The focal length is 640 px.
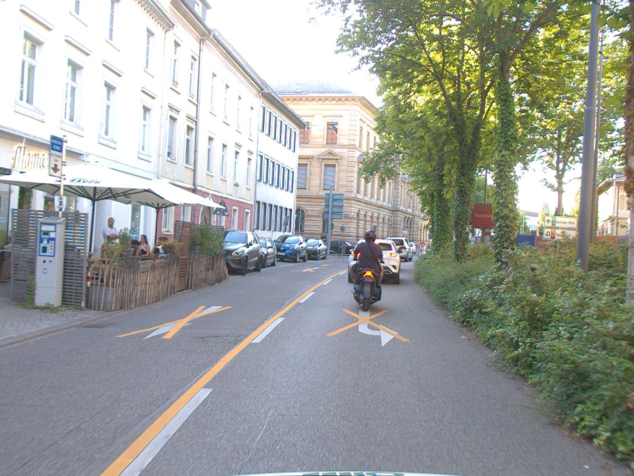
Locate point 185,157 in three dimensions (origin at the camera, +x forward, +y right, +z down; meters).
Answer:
(31.96, -6.55, -3.83)

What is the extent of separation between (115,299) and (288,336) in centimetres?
460

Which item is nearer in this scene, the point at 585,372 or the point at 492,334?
the point at 585,372

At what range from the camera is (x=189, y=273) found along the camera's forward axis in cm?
1810

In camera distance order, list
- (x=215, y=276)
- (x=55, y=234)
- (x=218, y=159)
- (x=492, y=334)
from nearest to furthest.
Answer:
(x=492, y=334) → (x=55, y=234) → (x=215, y=276) → (x=218, y=159)

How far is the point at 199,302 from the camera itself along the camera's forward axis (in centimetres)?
1538

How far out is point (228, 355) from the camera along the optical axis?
328 inches

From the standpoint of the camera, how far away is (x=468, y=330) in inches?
431

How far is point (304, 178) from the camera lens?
7244 centimetres

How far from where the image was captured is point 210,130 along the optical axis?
116 ft

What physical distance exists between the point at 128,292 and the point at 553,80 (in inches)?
468

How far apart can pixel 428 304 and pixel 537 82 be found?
278 inches

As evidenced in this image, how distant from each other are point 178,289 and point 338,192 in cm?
5494

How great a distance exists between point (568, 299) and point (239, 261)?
18059mm

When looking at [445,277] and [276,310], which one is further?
[445,277]

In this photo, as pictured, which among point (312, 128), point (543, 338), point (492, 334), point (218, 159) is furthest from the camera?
point (312, 128)

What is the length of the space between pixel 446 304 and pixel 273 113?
3812 centimetres

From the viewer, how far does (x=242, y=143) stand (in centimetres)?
4246

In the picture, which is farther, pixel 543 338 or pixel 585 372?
pixel 543 338

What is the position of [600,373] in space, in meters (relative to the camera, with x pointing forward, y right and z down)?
(5.18, 2.30, 1.04)

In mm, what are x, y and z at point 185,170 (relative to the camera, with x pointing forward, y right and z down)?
(31992, -6568, -3210)

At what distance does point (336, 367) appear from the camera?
7.58 meters

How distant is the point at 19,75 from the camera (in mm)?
16773
